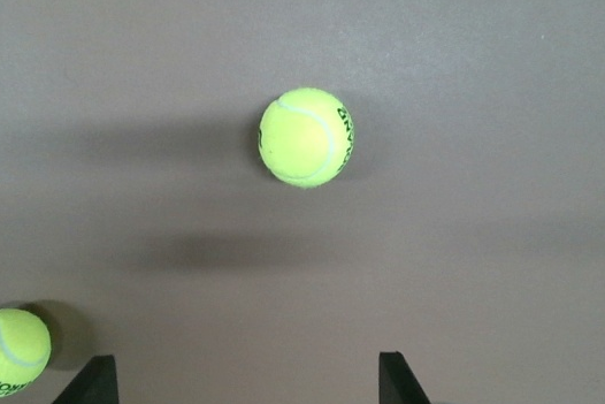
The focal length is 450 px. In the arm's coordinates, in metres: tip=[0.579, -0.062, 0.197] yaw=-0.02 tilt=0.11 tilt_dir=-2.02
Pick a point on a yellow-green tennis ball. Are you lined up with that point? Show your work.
Yellow-green tennis ball: pixel (306, 128)
Going straight down, the gripper lands at: (272, 220)
Gap right in the image ~ 0.025 m
Gap up in the image ~ 0.077 m
Image right, in the arm's axes = (cos(yaw), sin(yaw)) = (cos(-0.02), sin(-0.02)) = (1.000, -0.020)
Image up, in the arm's axes = (-sin(yaw), cos(yaw)) = (0.020, 1.000)
Move = gap right * image right + gap up * image up = 0.025 * (1.000, -0.020) + 0.077 * (0.020, 1.000) = (0.027, 0.076) m
Target = tip + move = (0.579, -0.062) + (0.027, 0.076) = (0.606, 0.014) m
Distance to move = sqrt(0.027**2 + 0.076**2) = 0.081 m
Lined up (within 0.02 m)? 0.081 >= 0.02, so no
